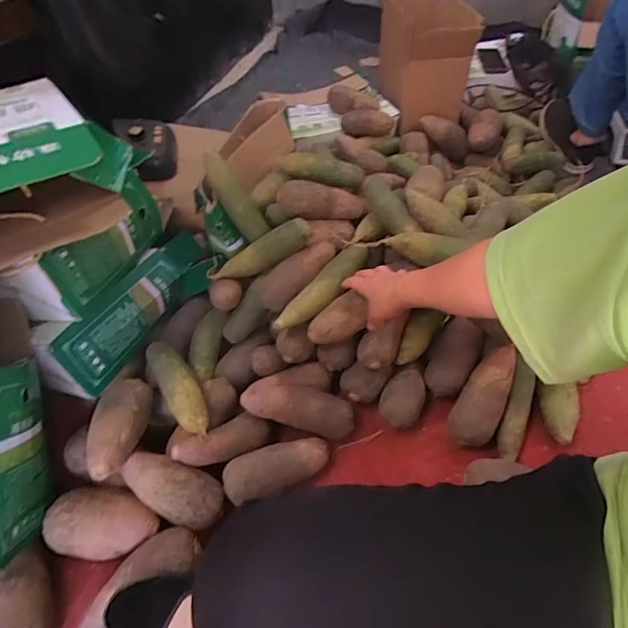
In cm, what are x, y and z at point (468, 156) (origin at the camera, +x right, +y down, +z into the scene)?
(46.2, -47.1, 126.0)

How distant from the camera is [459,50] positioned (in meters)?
1.183

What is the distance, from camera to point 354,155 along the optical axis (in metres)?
1.105

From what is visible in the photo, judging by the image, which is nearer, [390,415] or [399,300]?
[399,300]

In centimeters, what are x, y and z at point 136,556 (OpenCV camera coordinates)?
(-24.1, 32.9, 57.0)

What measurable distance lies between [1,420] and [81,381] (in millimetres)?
151

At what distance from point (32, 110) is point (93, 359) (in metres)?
0.382

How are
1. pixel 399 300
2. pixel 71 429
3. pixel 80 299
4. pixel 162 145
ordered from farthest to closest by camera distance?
pixel 162 145
pixel 71 429
pixel 80 299
pixel 399 300

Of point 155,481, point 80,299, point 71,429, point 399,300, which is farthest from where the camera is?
point 71,429

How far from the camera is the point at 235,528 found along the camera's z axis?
0.257 meters

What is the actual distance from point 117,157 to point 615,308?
24.49 inches

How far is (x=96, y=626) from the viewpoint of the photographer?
534 millimetres

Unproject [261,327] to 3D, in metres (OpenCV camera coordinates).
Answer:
(-0.106, 0.027, 0.841)

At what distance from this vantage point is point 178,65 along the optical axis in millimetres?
1442

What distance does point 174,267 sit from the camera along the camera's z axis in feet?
2.728

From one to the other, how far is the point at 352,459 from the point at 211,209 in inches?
20.20

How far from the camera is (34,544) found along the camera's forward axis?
601 mm

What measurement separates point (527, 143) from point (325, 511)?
1299 millimetres

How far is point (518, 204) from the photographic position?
86.5cm

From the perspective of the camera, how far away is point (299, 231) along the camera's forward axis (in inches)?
29.26

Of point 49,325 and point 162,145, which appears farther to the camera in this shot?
point 162,145

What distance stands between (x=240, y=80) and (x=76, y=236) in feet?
4.697

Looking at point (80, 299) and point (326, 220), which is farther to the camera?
point (326, 220)
